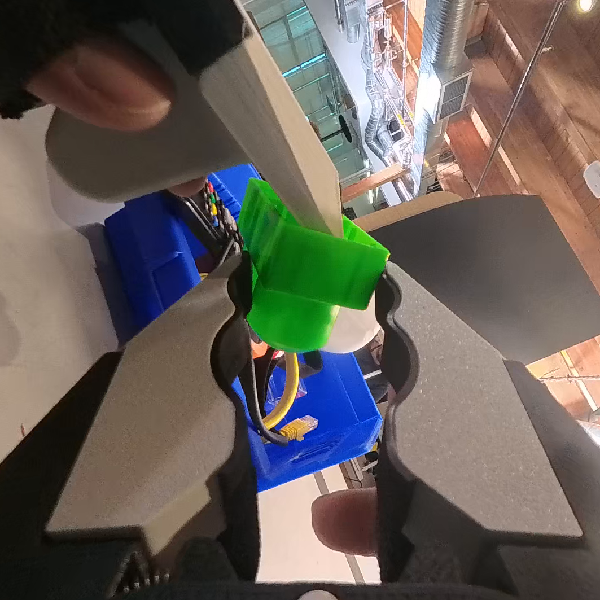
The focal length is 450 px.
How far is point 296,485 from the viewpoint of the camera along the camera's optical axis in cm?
45.5

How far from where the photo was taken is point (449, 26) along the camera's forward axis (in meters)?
3.76

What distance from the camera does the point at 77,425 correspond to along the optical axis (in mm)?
78

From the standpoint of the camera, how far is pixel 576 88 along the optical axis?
3443 mm

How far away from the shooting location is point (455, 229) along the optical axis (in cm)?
74.0

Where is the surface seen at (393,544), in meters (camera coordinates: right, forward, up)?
(0.021, 0.098, -0.054)

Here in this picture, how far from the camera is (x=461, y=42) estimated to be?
3.97 meters

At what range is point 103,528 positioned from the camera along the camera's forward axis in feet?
0.21

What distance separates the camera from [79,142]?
4.35 inches

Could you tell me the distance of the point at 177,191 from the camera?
160 mm
